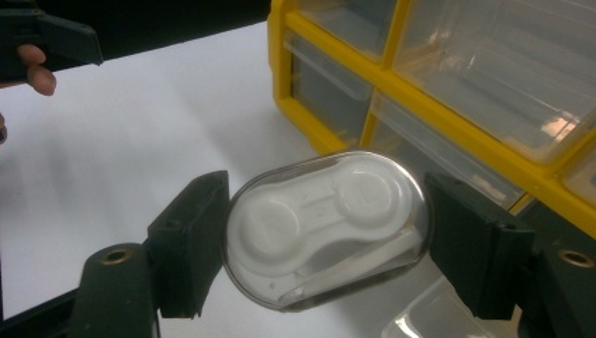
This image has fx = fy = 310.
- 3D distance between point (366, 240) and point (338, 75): 207 millimeters
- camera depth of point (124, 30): 430 millimeters
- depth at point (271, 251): 71 millimeters
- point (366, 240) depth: 71 millimeters
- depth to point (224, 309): 224 millimeters
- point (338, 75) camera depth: 255 millimeters
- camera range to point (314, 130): 320 millimeters
